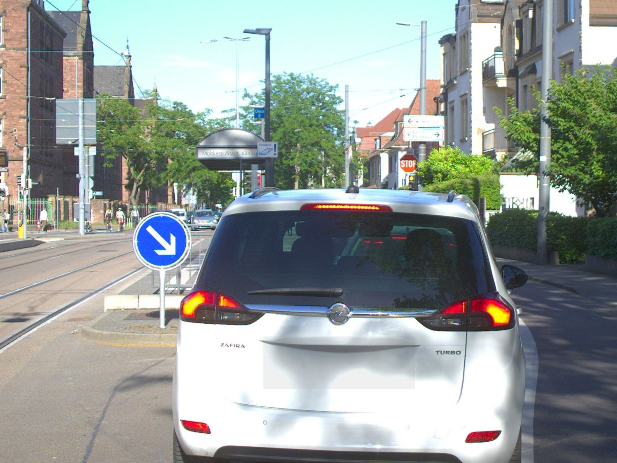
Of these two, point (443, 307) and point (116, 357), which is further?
point (116, 357)

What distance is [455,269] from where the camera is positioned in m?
6.32

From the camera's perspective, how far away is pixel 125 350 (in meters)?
14.3

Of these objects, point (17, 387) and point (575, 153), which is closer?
point (17, 387)

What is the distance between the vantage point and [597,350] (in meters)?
14.8

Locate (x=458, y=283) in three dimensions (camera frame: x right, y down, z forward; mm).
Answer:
(716, 248, 6304)

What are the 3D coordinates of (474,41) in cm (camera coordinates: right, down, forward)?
(881, -1002, 7013)

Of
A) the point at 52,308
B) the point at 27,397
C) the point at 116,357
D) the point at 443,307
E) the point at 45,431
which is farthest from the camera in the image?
the point at 52,308

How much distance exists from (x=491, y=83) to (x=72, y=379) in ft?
186

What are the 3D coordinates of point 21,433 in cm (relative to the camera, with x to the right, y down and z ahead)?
(-198, 138, 915)

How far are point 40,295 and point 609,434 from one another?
15.0 m

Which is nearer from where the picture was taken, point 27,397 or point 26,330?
point 27,397

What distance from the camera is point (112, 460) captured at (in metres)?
7.97

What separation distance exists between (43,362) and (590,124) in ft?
81.6

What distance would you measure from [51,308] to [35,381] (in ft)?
28.6

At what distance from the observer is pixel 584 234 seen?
33948mm

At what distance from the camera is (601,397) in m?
11.1

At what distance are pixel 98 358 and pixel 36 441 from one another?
4571 millimetres

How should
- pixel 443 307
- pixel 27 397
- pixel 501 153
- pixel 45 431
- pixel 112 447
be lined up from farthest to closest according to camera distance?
pixel 501 153 > pixel 27 397 > pixel 45 431 > pixel 112 447 > pixel 443 307

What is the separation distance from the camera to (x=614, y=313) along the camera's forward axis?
20162 millimetres

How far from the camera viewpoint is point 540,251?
37247 mm

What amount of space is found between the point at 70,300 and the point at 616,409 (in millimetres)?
12653

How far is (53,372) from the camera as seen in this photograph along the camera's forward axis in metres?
12.3
